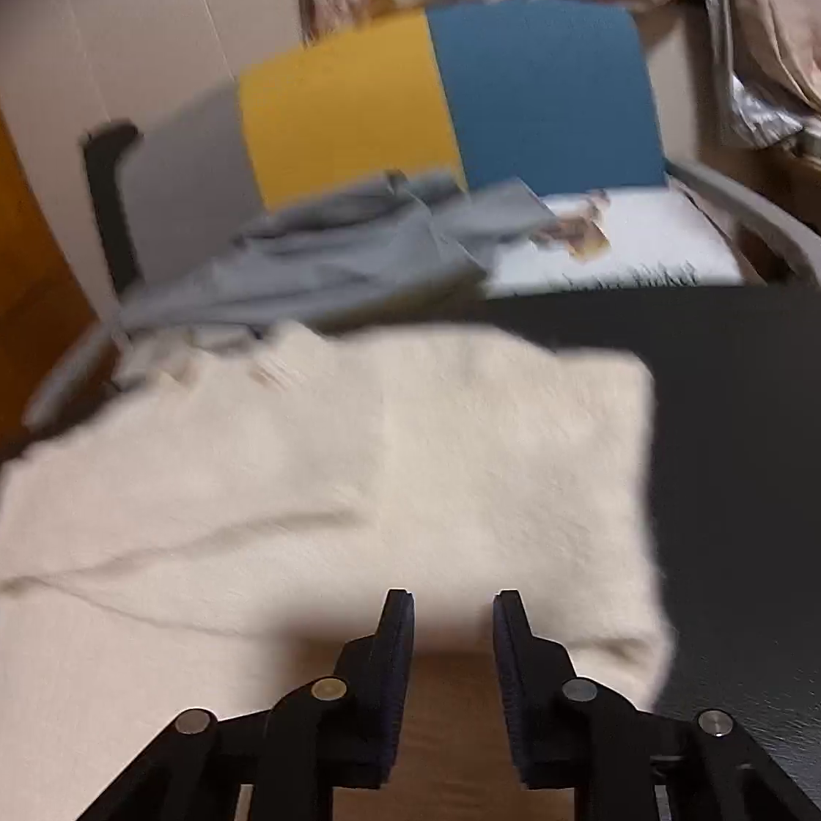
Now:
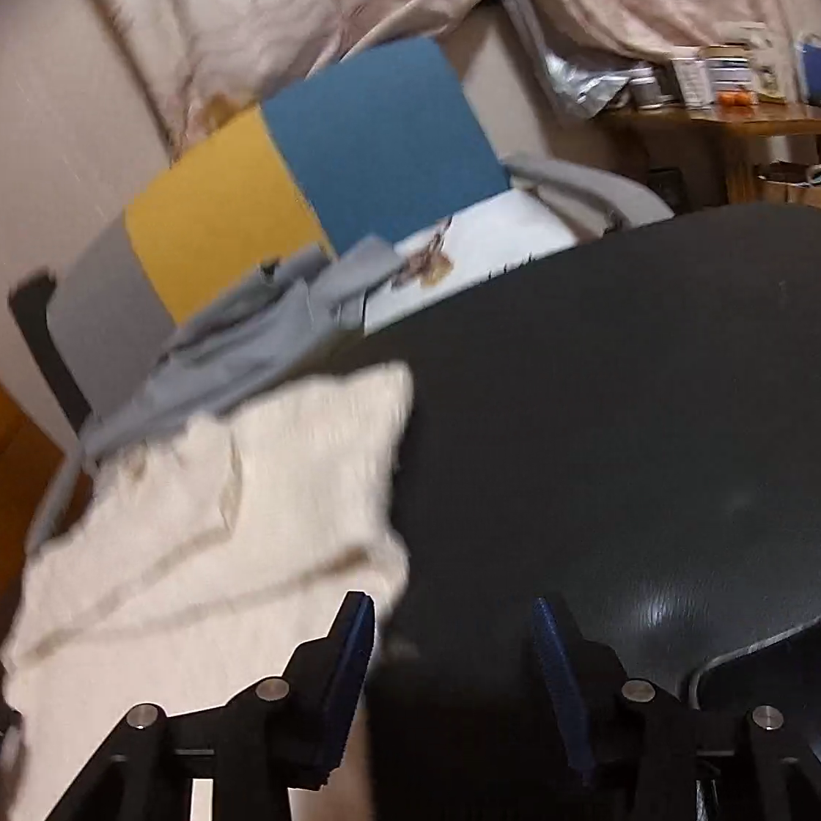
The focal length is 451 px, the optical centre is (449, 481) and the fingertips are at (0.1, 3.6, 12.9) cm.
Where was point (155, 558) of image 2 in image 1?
[217, 525]
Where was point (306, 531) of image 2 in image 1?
[512, 565]
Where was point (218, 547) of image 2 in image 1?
[332, 539]
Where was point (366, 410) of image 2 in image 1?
[606, 409]
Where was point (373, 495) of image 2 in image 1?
[642, 553]
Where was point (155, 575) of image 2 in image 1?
[211, 551]
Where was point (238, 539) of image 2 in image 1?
[376, 538]
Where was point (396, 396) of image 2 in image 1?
[644, 404]
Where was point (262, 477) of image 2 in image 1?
[413, 448]
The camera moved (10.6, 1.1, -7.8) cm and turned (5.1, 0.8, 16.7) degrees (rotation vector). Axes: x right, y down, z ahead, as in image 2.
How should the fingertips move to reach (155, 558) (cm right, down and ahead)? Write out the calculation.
Match in image 1: (217, 525)
Lens distortion: too large to triangulate
Estimated depth ≈ 26.2 cm
Right of the camera ≈ -20.5 cm
Down from the camera ≈ 5.3 cm
From the fingertips = (right, down, depth) − fingertips = (-20.5, 5.3, 26.2) − (0.1, 3.6, 12.9) = (-20.6, 1.7, 13.3) cm
Between the fingers? no
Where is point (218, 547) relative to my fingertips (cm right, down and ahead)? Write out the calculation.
Match in image 1: (332, 539)
Lens distortion: too large to triangulate
Estimated depth ≈ 24.8 cm
Right of the camera ≈ -14.2 cm
Down from the camera ≈ 4.1 cm
From the fingertips = (right, down, depth) − fingertips = (-14.2, 4.1, 24.8) − (0.1, 3.6, 12.9) = (-14.3, 0.5, 11.9) cm
Between the fingers? no
